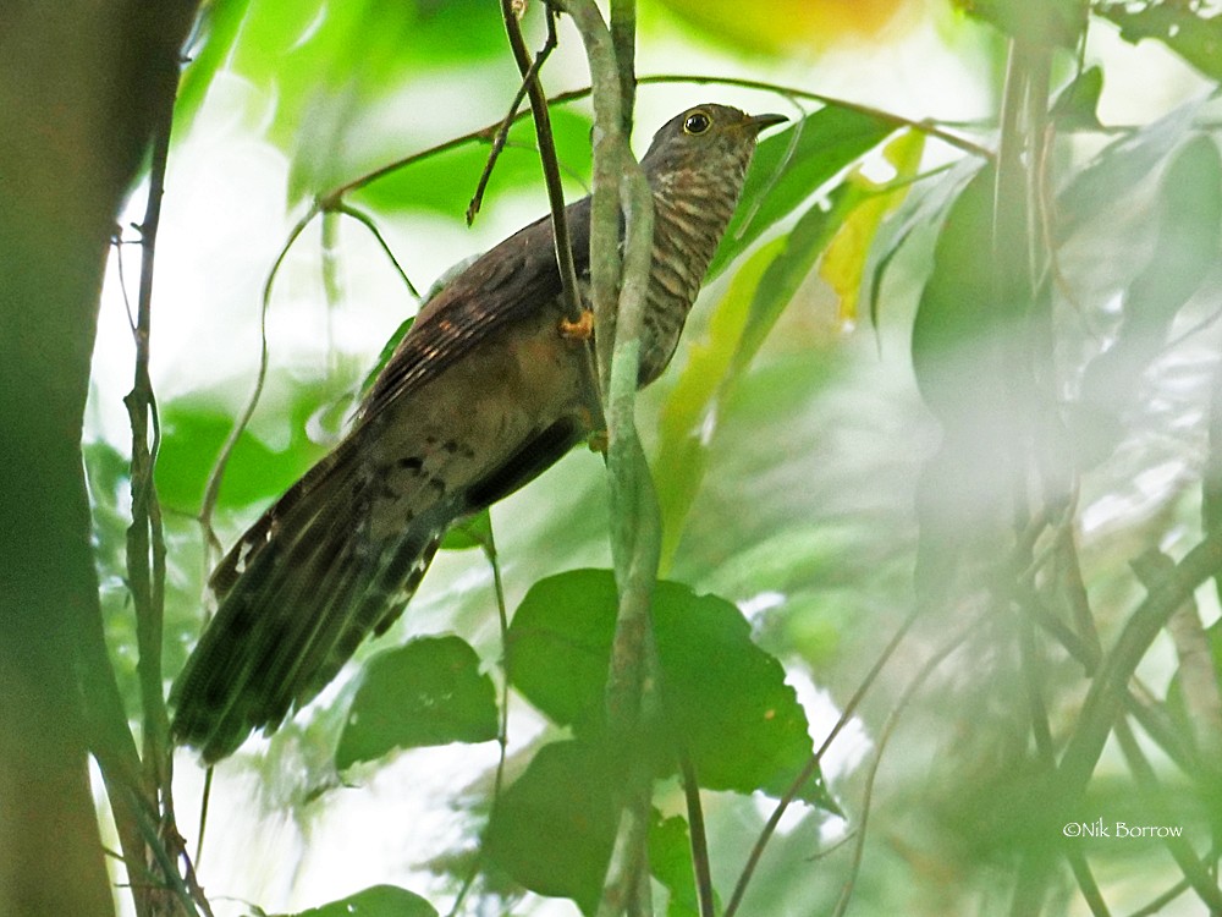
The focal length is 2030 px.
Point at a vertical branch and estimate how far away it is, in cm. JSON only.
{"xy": [143, 481], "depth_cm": 58.9}
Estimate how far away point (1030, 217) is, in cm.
63.5
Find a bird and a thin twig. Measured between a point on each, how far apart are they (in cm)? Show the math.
Bird: at (444, 441), depth ≈ 73.5 cm
Thin twig: at (656, 77), depth ≈ 62.5 cm
Offset in the image plane ≈ 13.4 cm
Depth offset = 73.5 - 62.5 = 11.0 cm
Total distance = sqrt(offset in the image plane^2 + depth offset^2) = sqrt(13.4^2 + 11.0^2) = 17.3 cm
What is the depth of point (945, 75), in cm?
68.2
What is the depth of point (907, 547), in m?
0.566
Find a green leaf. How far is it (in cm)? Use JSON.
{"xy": [963, 389], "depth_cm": 58.1}
